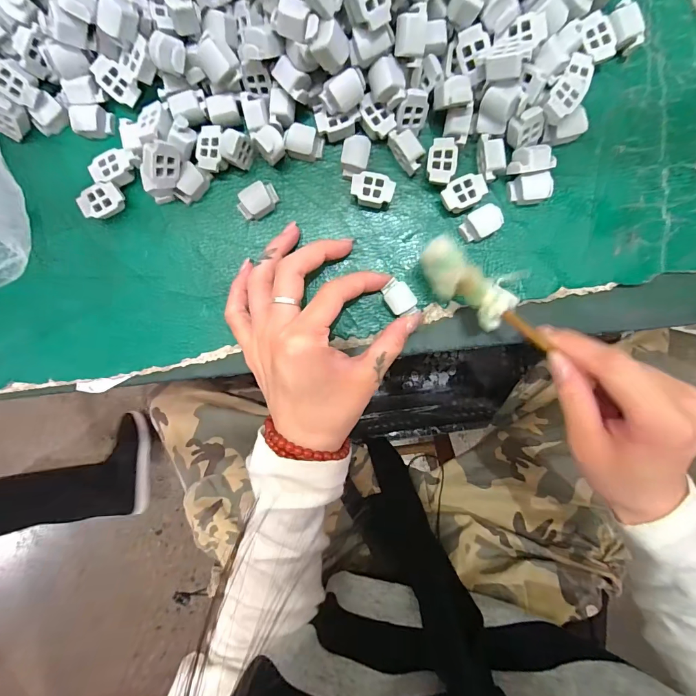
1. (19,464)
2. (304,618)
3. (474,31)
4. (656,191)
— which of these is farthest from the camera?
(19,464)

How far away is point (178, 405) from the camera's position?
53.1 centimetres

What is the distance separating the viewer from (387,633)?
1.080 ft

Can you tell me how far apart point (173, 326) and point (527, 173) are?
254 mm

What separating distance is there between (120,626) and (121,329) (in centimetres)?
142.6

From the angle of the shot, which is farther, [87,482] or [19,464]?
[19,464]

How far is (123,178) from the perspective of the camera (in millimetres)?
253

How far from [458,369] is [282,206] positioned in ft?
2.843

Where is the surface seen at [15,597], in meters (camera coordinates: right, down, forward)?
(-1.076, 0.806, 1.235)

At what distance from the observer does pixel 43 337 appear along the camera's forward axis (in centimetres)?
27.5

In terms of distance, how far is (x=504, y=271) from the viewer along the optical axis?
253mm

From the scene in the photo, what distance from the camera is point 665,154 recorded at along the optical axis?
24.4 centimetres

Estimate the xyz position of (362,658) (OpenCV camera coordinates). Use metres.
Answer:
(0.012, 0.251, 0.308)

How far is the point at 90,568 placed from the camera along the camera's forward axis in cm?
120.6

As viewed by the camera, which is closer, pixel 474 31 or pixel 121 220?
pixel 474 31

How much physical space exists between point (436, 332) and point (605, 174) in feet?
0.484

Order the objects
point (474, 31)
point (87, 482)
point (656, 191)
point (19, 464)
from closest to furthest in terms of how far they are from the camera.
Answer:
point (474, 31)
point (656, 191)
point (87, 482)
point (19, 464)

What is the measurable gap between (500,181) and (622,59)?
103 mm

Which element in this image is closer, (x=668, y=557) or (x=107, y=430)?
(x=668, y=557)

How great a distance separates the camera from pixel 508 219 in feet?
0.833

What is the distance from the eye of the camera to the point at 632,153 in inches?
9.66

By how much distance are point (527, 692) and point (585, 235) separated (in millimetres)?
319

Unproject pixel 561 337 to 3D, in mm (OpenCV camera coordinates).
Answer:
(121, -6, 217)
